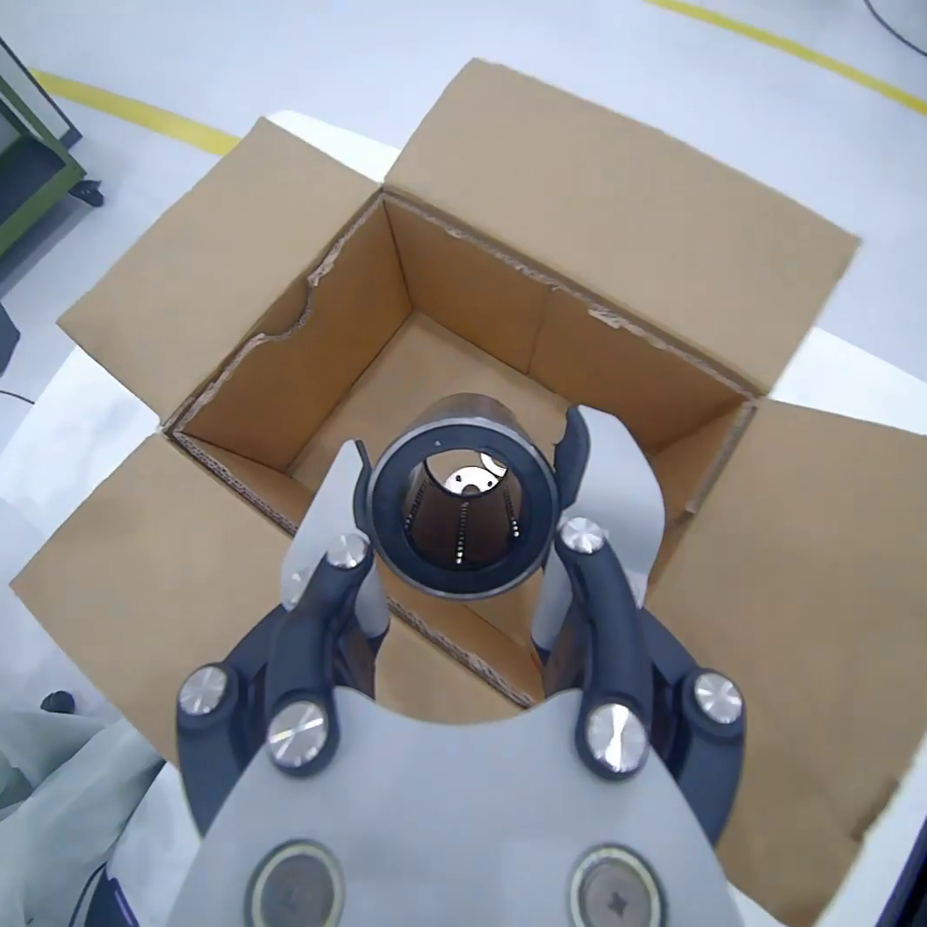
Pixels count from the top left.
Query: Do you think the open box or the metal cylinder is closer to the camera?
Result: the metal cylinder
Query: To grasp the metal cylinder, what opening width is needed in inches?
Result: approximately 1.8 inches
